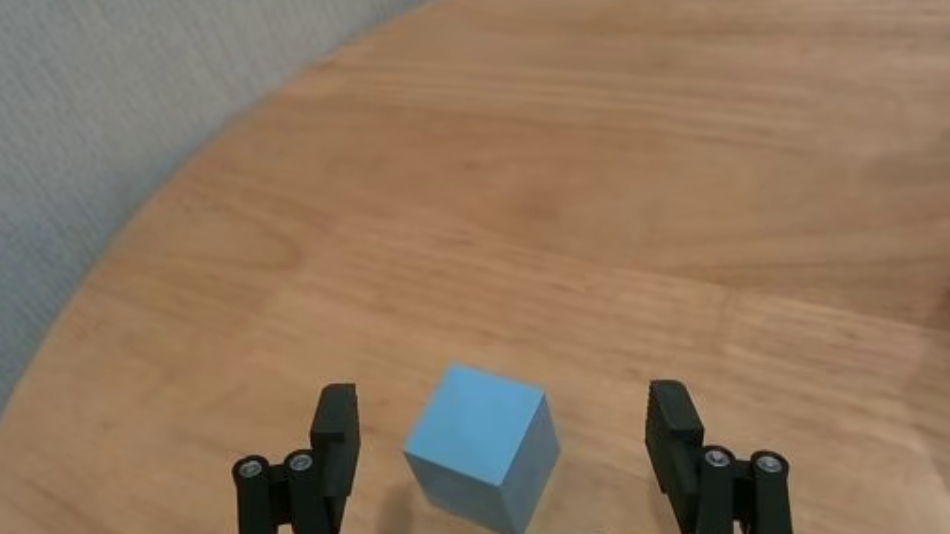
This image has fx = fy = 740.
1. Could a parallel gripper set to 5 cm close around the blue block at pixel [484, 450]? Answer yes or no.
yes
